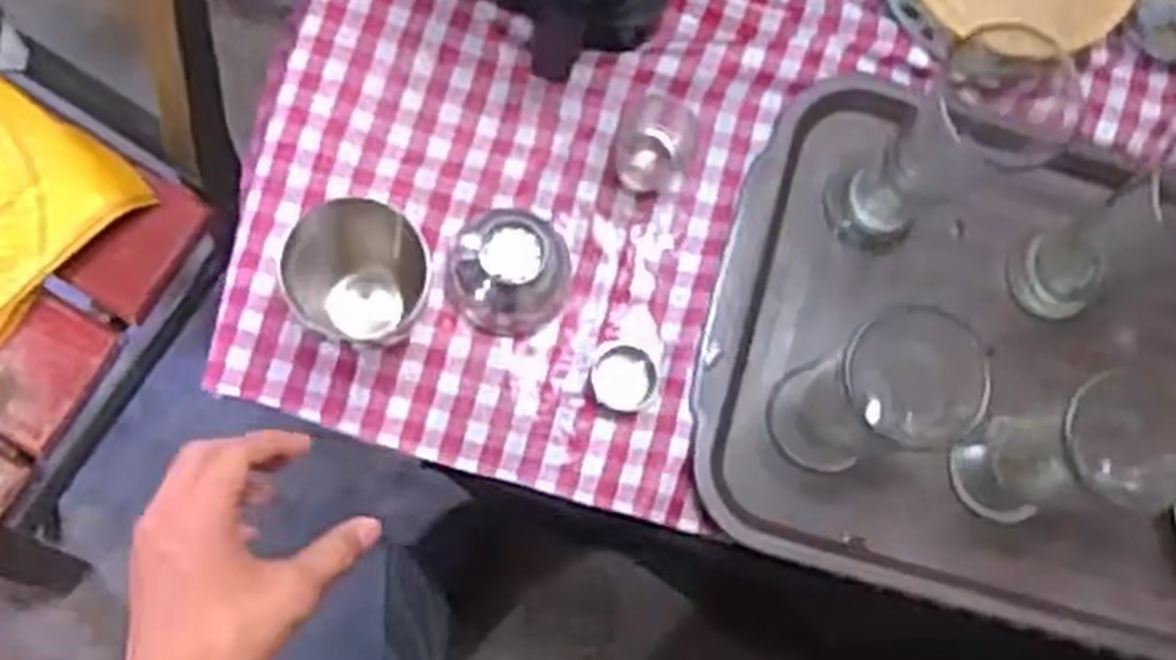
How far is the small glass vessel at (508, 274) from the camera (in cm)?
67.4
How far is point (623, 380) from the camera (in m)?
0.68
